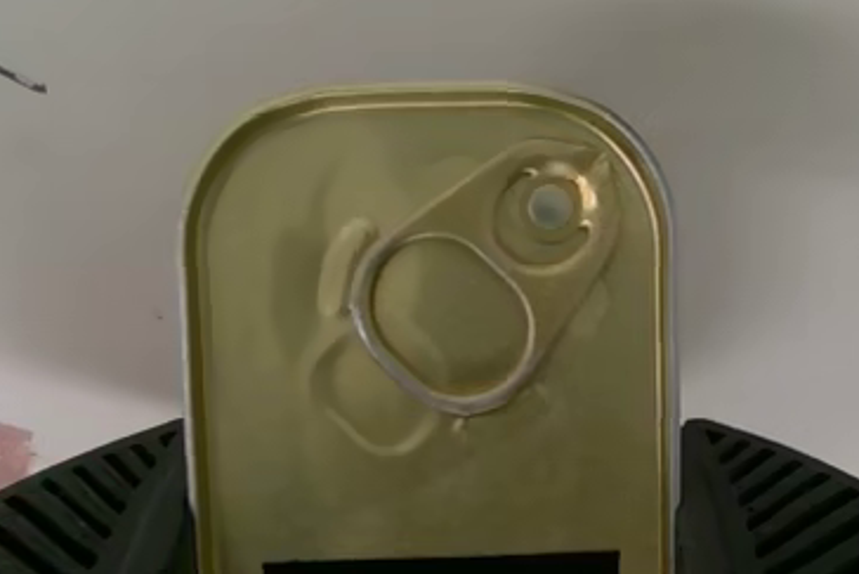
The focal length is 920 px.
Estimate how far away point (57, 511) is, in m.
0.098
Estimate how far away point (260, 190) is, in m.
0.105
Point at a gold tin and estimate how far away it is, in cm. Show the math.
Location: (433, 497)
Edges: (196, 522), (675, 509)
Size in pixels = √((675 − 196)² + (522 − 509)²) = 479 px
Actual size ≈ 5.6 cm
Distance from the camera = focal length × actual size ÷ size in pixels = 920 × 5.6 ÷ 479 = 10.8 cm
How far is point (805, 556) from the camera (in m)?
0.094
